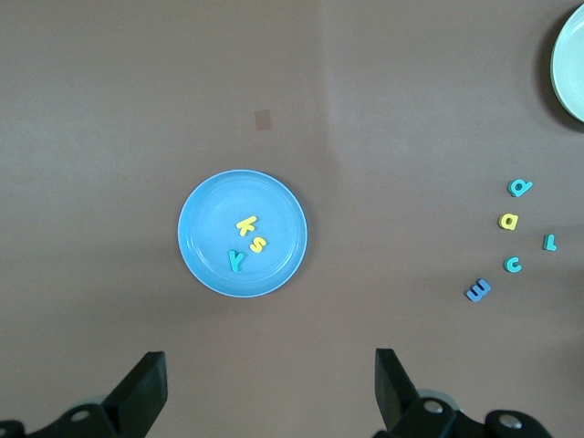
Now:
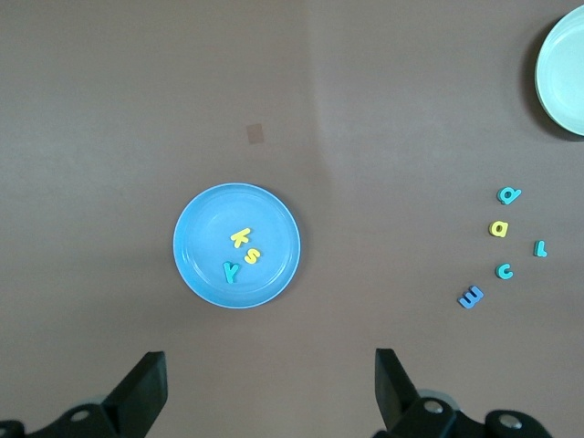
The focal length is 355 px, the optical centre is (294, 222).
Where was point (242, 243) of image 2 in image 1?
[247, 231]
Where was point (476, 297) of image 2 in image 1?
[484, 290]
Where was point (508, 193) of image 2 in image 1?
[519, 186]
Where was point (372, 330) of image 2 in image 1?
[378, 322]
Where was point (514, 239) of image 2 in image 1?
[523, 232]
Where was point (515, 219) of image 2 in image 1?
[525, 212]
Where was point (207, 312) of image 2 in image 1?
[211, 301]
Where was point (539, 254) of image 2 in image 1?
[549, 247]
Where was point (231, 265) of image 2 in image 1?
[236, 254]
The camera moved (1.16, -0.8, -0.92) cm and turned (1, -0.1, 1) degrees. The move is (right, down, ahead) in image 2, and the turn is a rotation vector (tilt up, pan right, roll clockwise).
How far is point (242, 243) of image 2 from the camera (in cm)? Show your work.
Same point in image 1: (247, 231)
Lens distortion: small
With the camera's turn undone = (247, 231) rotated by (-1, 0.1, -1) degrees = (248, 238)
Parallax in x = 248 - 242 = 6 px, too small to triangulate
Depth: about 56.7 cm
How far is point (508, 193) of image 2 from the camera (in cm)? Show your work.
Same point in image 1: (519, 186)
Lens distortion: small
With the camera's turn undone = (519, 186) rotated by (-1, 0.1, -1) degrees = (519, 188)
Parallax in x = 519 - 508 = 11 px
Pixels from centre = 519 - 294 = 225 px
Depth = (focal length * move right - pixels from centre * move ahead) / parallax = (355 * 1.16 - 225 * (-0.92)) / 11 = (411.8 - (-207)) / 11 = 618.8 / 11 = 56.3 cm
